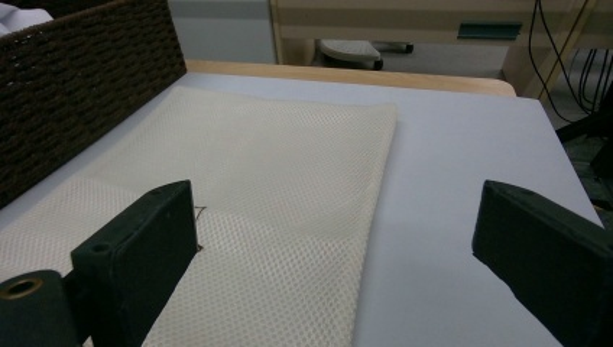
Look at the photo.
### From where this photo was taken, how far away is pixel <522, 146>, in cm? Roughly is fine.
31 centimetres

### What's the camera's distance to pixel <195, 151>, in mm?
326 millimetres

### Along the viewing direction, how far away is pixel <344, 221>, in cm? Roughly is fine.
24 centimetres

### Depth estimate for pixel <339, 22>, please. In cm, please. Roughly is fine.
134 centimetres

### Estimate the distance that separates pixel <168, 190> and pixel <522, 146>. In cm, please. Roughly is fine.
33 centimetres

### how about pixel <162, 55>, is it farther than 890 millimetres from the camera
No

